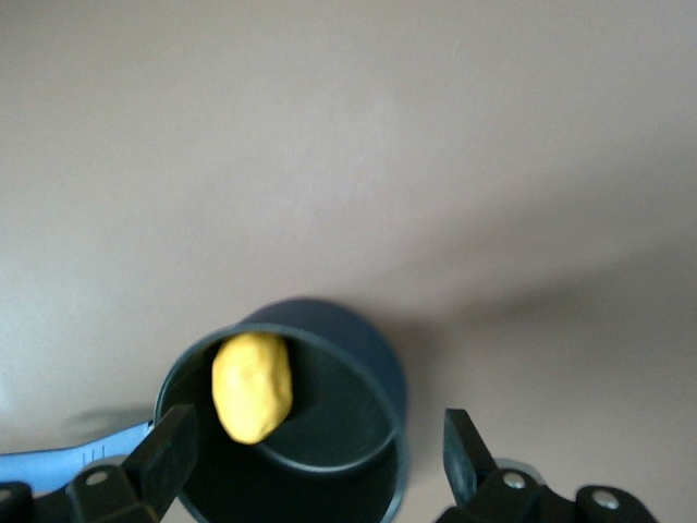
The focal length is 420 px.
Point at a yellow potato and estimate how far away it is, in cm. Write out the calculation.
Position in the image: (253, 392)
Edges: (212, 388), (291, 388)
Span in the image = 291 - 212 = 79 px
Physical span: about 5.7 cm
Depth = focal length * physical span / span in the image = 420 * 5.7 / 79 = 30.3 cm
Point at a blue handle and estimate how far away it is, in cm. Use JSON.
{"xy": [45, 469], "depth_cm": 29.4}
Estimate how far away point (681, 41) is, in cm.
25.3
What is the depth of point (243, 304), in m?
0.347
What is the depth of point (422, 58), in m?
0.285
